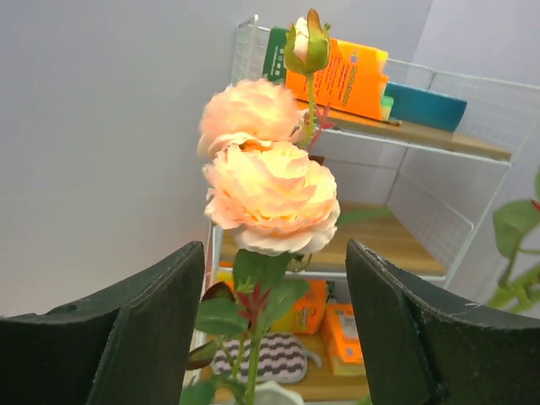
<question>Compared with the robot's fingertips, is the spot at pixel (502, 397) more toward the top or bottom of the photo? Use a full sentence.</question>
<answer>The spot at pixel (502, 397) is closer to the bottom edge than the robot's fingertips.</answer>
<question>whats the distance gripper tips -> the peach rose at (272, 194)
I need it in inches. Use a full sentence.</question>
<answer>The gap between the jaw tips and the peach rose at (272, 194) is about 1.2 in.</answer>
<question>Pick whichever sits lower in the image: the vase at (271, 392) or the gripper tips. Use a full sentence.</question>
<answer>The vase at (271, 392) is lower in the image.</answer>
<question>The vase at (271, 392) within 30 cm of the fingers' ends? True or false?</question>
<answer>True</answer>
